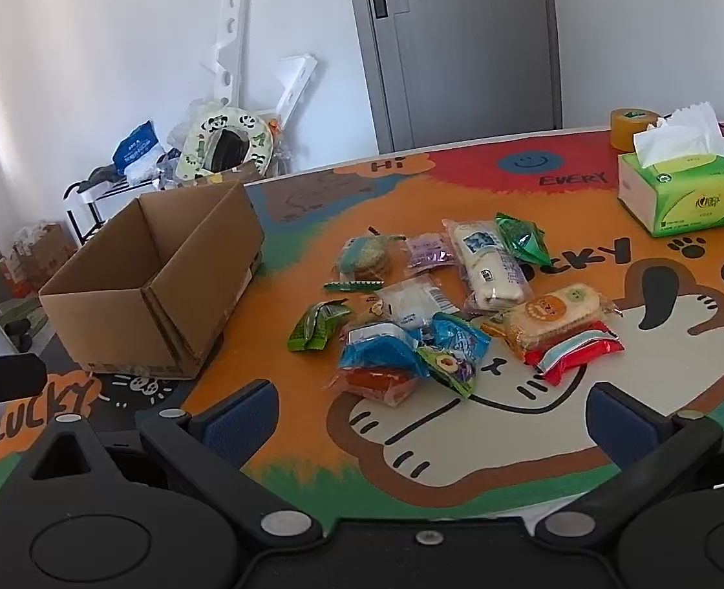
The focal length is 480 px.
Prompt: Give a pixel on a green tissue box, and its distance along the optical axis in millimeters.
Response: (684, 192), 382 mm

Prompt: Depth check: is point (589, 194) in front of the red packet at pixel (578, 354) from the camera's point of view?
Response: Nope.

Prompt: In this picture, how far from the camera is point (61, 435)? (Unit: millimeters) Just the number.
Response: 80

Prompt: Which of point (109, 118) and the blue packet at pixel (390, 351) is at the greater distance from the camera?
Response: point (109, 118)

